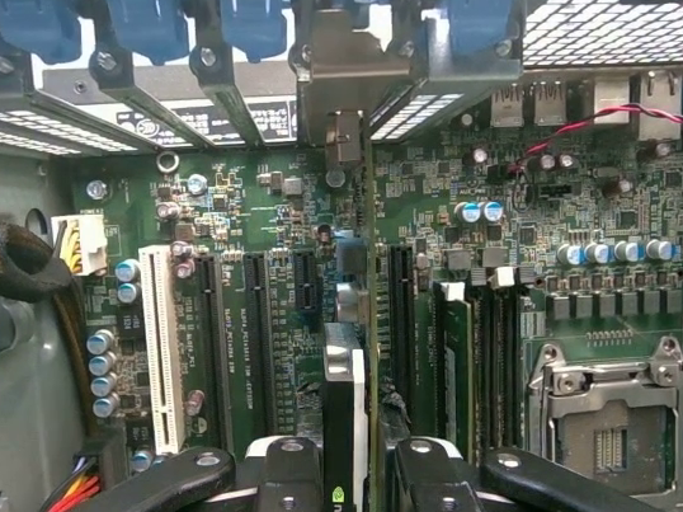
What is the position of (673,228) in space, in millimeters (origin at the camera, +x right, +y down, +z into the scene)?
(149, -13, 228)

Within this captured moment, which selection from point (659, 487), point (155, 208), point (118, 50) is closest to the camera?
point (118, 50)

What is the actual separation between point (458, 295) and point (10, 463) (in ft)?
0.567

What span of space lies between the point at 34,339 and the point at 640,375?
256mm

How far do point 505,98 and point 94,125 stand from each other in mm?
151

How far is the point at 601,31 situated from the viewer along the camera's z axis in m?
0.143

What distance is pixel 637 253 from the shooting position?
0.731ft

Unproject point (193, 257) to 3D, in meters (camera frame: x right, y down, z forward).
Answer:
(-0.062, 0.001, 0.206)

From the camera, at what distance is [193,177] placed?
0.208 meters

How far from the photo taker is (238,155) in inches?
8.24

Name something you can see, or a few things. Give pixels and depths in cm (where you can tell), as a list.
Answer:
- gpu (343, 432)
- motherboard (273, 215): 21.3 cm

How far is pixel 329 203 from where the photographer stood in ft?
0.703

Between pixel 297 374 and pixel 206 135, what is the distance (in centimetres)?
10.8

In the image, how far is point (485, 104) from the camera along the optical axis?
0.666 feet

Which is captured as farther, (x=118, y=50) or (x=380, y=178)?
(x=380, y=178)

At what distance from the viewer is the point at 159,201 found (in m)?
0.208

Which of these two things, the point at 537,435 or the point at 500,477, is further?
the point at 537,435

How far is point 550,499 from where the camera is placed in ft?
0.300
